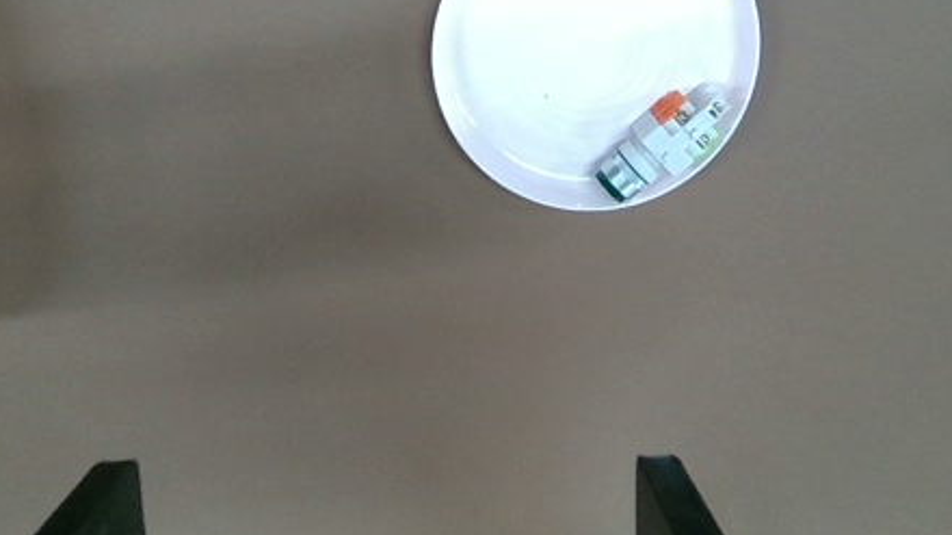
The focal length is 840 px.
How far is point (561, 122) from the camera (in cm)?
49.7
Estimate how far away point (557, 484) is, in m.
0.58
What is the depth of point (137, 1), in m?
0.49
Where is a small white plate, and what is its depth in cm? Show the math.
Pixel: (600, 1)
Opposite edges: (433, 48), (758, 48)
Span in the image = 758 − 433 = 325 px
Actual span ≈ 18.5 cm
Depth = focal length × actual span / span in the image = 840 × 18.5 / 325 = 47.8 cm
